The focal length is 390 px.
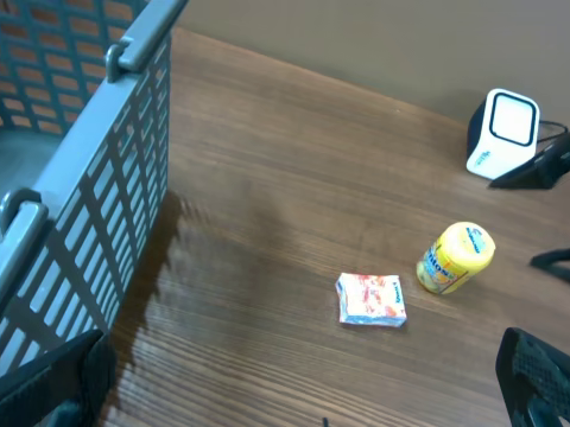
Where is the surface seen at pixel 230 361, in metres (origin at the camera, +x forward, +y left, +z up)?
(0.394, 0.054, -0.150)

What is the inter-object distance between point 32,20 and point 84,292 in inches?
10.50

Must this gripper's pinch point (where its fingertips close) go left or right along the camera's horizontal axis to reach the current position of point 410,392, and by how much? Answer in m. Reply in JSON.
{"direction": "right", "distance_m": 0.129}

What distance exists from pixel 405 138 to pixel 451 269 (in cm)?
27.7

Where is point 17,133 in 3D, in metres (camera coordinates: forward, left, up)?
(0.465, 0.313, 0.094)

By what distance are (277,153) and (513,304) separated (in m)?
0.378

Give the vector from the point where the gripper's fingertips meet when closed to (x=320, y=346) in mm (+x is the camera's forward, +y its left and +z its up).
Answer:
(319, -34, -111)

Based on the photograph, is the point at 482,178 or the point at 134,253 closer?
the point at 134,253

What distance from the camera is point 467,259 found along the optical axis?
0.401 m

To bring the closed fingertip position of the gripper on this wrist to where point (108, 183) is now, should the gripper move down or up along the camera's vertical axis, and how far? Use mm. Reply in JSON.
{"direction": "up", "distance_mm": 53}

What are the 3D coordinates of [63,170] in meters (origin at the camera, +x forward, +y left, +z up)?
(0.171, 0.096, 0.019)

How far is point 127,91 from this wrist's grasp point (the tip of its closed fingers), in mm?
169

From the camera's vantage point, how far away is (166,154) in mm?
399

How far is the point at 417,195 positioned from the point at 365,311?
0.747ft

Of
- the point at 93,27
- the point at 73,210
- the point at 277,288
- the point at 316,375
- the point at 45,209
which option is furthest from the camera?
the point at 277,288

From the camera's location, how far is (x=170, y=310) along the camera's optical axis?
41.4 cm

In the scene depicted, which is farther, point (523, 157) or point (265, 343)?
point (523, 157)

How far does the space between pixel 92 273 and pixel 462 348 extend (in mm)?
396

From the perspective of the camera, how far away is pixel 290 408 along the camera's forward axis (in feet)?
1.236

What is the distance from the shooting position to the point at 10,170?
1.464 feet

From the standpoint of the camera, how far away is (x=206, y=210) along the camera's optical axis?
1.605ft

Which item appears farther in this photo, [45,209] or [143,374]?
[143,374]

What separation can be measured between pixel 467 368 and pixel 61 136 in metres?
0.545

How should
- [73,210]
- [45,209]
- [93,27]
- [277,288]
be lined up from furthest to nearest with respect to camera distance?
[277,288] > [93,27] > [73,210] > [45,209]

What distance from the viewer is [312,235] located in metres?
0.492

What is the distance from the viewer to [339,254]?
1.581ft

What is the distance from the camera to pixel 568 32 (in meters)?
0.531
